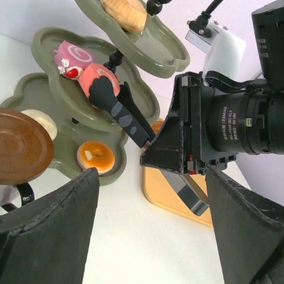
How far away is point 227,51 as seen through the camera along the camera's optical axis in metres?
0.245

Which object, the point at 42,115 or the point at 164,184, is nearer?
the point at 42,115

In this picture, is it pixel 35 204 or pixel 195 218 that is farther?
pixel 195 218

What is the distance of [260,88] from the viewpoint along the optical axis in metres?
0.209

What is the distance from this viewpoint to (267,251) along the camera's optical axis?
0.068 metres

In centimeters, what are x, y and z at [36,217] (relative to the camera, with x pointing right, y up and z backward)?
(-3.2, -2.3, -8.0)

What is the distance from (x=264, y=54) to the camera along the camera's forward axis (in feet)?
0.563

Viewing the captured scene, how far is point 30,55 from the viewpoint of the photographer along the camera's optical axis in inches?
23.78

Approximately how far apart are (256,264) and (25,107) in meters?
0.484

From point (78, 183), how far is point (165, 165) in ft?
0.562

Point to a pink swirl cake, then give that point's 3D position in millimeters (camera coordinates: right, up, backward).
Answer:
[90,73], at (-72, 95, -358)

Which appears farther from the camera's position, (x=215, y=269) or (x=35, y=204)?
(x=215, y=269)

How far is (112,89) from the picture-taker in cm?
35.2

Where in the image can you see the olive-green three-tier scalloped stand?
(45, 42)

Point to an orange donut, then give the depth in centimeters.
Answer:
(96,155), 46.9 centimeters

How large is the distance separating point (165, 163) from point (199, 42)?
0.427ft

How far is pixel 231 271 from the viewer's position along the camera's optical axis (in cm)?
10.0

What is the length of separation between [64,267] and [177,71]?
0.336 meters

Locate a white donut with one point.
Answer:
(40, 121)

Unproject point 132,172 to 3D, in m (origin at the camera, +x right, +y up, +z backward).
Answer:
(-0.020, -0.066, -0.546)

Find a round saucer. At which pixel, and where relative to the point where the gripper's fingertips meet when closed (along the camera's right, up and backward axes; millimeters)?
(0,145), offset (-170, 14, -154)

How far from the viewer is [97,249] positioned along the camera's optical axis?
1.276ft
